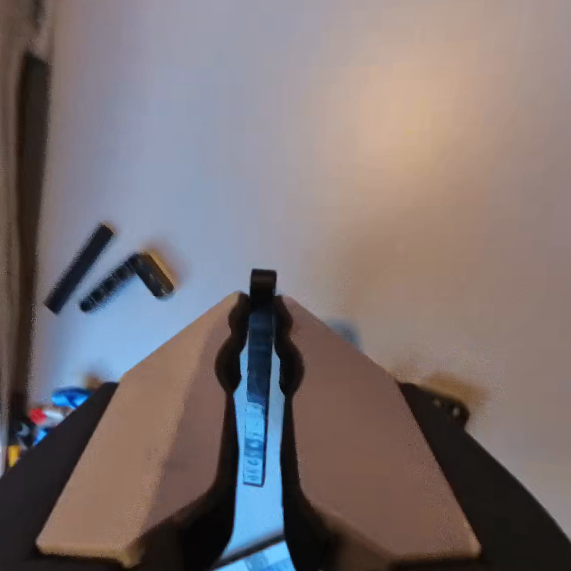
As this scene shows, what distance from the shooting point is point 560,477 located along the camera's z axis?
18.1cm

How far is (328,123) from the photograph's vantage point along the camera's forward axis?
0.181m

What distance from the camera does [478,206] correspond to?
0.177 m

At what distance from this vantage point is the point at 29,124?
197mm

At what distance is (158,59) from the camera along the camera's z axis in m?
0.187

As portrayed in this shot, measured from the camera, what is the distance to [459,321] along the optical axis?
181 millimetres

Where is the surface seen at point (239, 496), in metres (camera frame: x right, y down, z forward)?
(-0.022, 0.102, 0.201)

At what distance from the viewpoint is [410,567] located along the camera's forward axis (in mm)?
59

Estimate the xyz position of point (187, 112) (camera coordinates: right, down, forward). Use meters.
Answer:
(-0.040, -0.067, 0.188)

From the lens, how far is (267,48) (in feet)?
0.596

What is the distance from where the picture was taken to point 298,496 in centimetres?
6.8

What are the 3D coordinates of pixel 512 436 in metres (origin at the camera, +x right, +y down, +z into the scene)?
(0.092, 0.063, 0.182)
